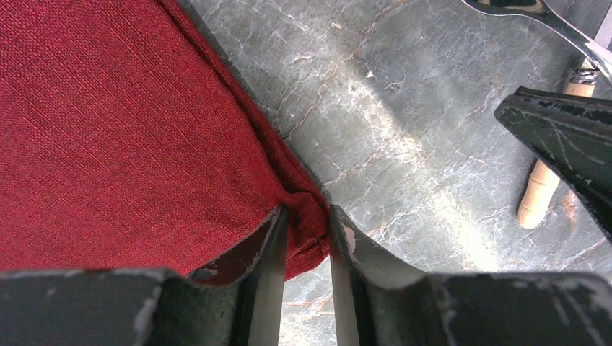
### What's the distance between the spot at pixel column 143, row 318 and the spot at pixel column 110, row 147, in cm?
about 12.2 cm

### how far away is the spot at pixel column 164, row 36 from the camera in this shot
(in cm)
about 11.3 cm

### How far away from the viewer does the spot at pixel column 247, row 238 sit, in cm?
about 10.1 cm

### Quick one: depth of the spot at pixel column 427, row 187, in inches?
about 6.2 in

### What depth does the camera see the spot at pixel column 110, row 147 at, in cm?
about 13.0 cm

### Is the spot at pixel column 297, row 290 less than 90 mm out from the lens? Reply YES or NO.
NO

